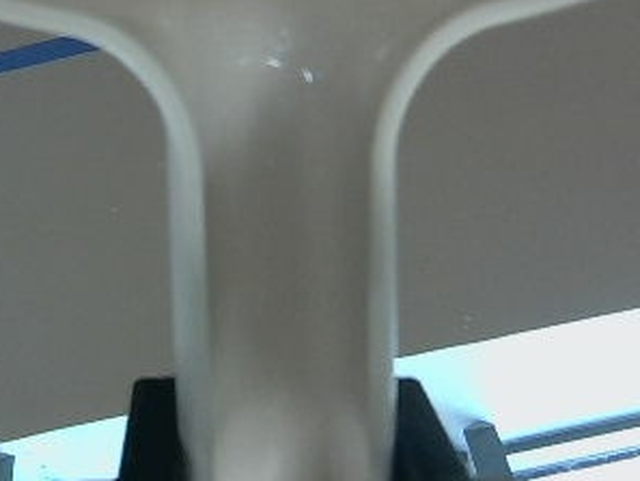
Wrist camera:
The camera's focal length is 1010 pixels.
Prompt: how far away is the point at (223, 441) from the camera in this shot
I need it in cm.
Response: 13.9 centimetres, roughly.

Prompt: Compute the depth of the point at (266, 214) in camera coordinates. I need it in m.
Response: The point at (266, 214) sits about 0.137 metres away.

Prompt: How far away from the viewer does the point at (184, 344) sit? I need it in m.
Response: Estimated at 0.142 metres.

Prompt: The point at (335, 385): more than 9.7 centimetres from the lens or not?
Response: Yes

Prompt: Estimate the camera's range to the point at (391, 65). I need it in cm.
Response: About 13.9 centimetres.

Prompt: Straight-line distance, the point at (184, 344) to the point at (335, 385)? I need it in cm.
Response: It's about 2.2 centimetres.

